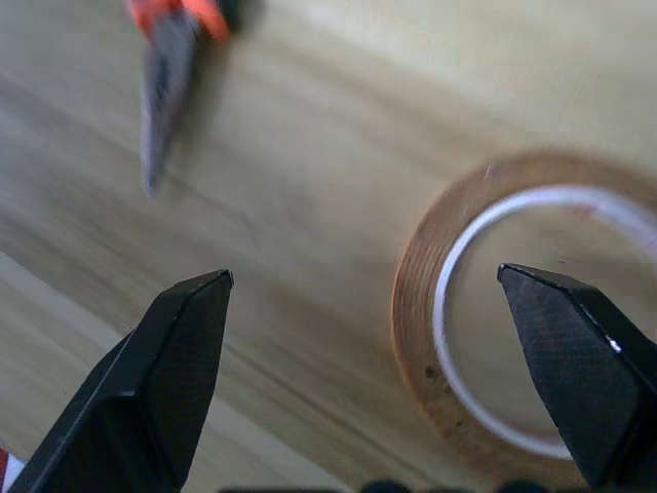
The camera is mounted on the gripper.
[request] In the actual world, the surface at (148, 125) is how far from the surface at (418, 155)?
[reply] Approx. 0.095 m.
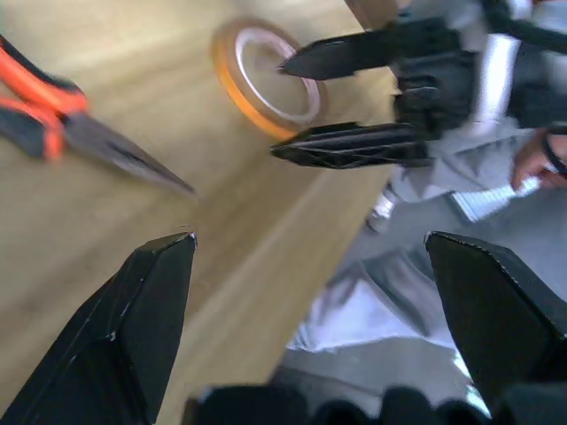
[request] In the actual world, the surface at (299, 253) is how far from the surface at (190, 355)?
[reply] Approx. 0.097 m.
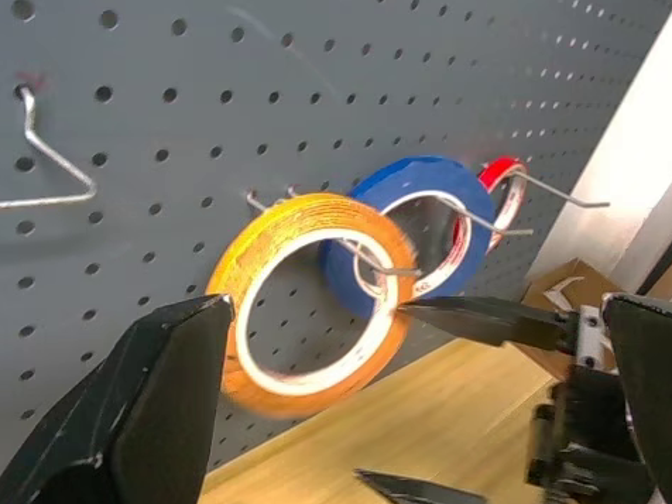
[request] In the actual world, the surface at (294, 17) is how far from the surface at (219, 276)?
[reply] Approx. 0.113 m.
